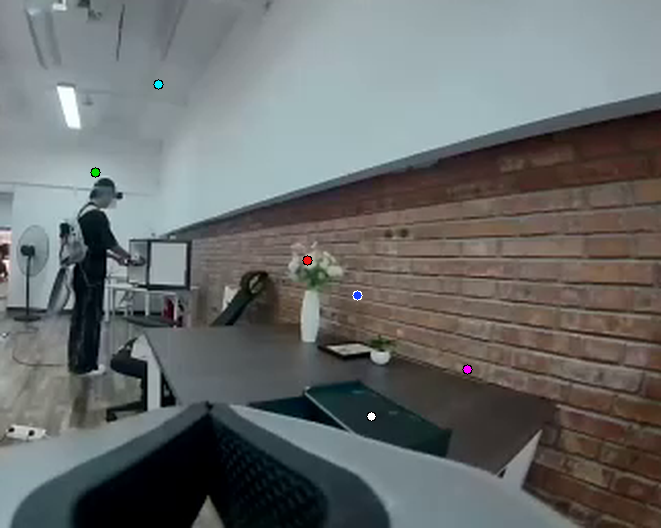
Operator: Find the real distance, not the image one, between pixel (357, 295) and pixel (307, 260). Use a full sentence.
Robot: Pixel (307, 260) lies at a distance from pixel (357, 295) of about 0.27 metres.
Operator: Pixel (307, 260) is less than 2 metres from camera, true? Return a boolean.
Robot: True
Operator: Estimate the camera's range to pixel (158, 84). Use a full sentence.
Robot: In this image, the depth of pixel (158, 84) is roughly 2.73 metres.
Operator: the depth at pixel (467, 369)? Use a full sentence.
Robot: Seen from the camera, pixel (467, 369) lies at a depth of 0.95 metres.
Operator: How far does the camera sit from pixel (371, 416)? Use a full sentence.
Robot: Pixel (371, 416) is at a depth of 0.53 metres.
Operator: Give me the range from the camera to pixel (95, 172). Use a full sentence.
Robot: Pixel (95, 172) has a depth from the camera of 3.35 metres.
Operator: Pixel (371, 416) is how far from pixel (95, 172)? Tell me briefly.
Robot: Straight-line distance, pixel (95, 172) to pixel (371, 416): 4.59 metres.
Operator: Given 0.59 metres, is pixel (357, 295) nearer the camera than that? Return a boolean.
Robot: False
